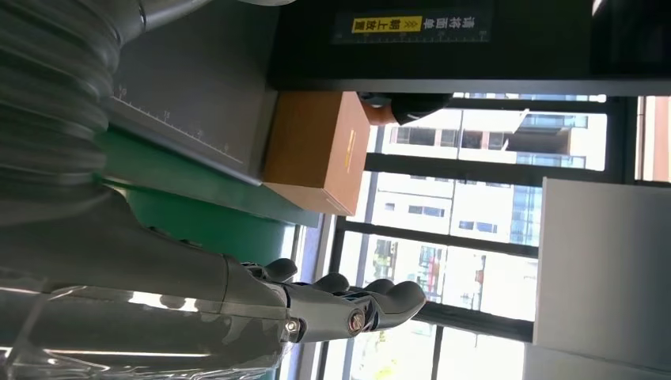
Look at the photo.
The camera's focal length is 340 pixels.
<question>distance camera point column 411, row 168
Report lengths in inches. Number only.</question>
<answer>94.5</answer>
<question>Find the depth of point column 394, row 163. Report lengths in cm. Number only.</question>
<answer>243.5</answer>
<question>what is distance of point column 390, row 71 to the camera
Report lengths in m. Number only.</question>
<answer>0.439</answer>
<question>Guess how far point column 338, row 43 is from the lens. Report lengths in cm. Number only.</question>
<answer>46.3</answer>
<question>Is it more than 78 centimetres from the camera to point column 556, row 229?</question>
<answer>Yes.</answer>
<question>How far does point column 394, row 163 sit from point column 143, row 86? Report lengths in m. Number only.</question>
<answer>2.212</answer>
